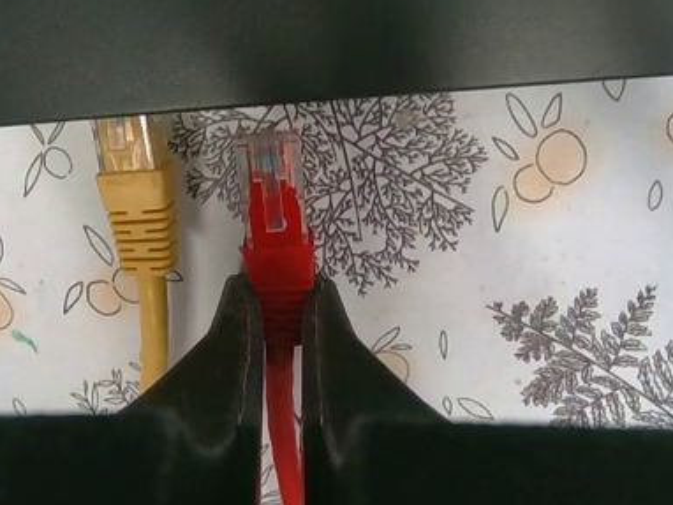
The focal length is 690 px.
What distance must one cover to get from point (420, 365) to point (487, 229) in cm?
3.5

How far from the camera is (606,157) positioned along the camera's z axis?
0.14m

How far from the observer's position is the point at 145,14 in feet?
0.35

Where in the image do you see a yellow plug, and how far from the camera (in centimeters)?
[140, 199], 12.9 centimeters

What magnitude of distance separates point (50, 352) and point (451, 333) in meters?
0.09

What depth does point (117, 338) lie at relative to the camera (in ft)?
0.53

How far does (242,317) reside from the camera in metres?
0.12

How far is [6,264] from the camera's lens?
0.509ft

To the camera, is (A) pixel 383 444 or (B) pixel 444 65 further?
(B) pixel 444 65

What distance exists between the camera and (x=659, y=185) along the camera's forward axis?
140 mm

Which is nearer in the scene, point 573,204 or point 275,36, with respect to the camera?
point 275,36

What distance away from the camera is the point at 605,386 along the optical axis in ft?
0.52

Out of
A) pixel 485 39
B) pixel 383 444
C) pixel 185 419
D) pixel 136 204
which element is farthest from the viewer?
pixel 136 204

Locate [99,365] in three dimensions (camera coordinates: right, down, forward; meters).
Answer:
(-0.056, 0.027, 0.164)

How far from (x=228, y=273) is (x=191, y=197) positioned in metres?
0.02

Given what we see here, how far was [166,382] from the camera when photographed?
0.294ft

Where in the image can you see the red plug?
(275, 217)

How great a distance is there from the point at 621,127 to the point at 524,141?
18 mm

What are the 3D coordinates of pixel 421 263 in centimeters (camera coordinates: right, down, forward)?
(1.8, 0.2, 14.9)
